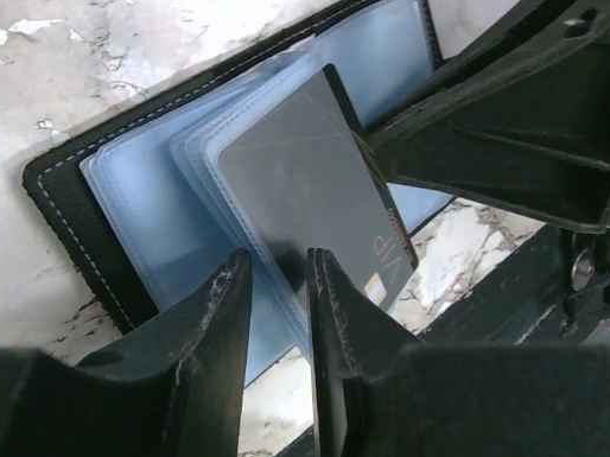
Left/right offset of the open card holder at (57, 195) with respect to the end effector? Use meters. It's 0.055 m left.
